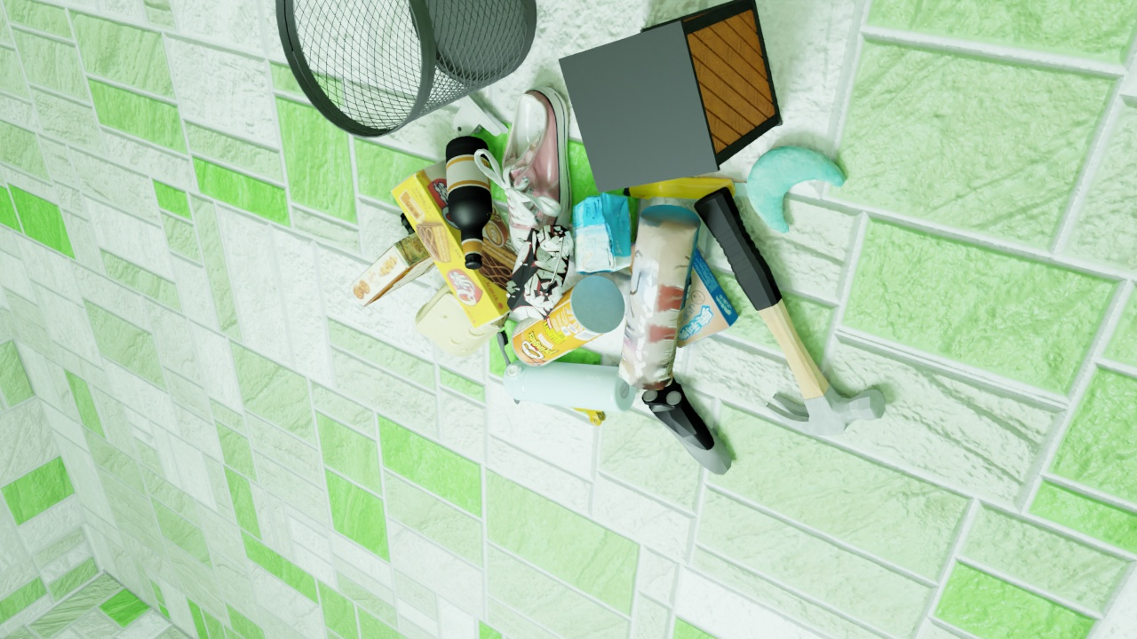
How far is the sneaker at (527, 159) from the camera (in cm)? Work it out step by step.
Edges: (521, 96), (526, 239)
Physical size across the line of sight ~ 18.7 cm
Apparent size = sqrt((526 - 521)**2 + (239 - 96)**2) = 143 px
Focal length ~ 820 px
Distance = focal length * physical size / apparent size = 820 * 18.7 / 143 = 107.2 cm
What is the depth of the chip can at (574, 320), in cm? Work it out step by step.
Edges: (519, 360), (619, 288)
Physical size across the line of sight ~ 16.6 cm
Apparent size = sqrt((619 - 519)**2 + (360 - 288)**2) = 123 px
Distance = focal length * physical size / apparent size = 820 * 16.6 / 123 = 110.7 cm
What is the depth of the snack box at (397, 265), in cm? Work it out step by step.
Edges: (352, 293), (426, 249)
Physical size across the line of sight ~ 12.8 cm
Apparent size = sqrt((426 - 352)**2 + (293 - 249)**2) = 86 px
Distance = focal length * physical size / apparent size = 820 * 12.8 / 86 = 122.0 cm
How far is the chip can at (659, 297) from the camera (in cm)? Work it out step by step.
Edges: (672, 205), (639, 389)
Physical size across the line of sight ~ 22.8 cm
Apparent size = sqrt((672 - 639)**2 + (389 - 205)**2) = 187 px
Distance = focal length * physical size / apparent size = 820 * 22.8 / 187 = 100.0 cm
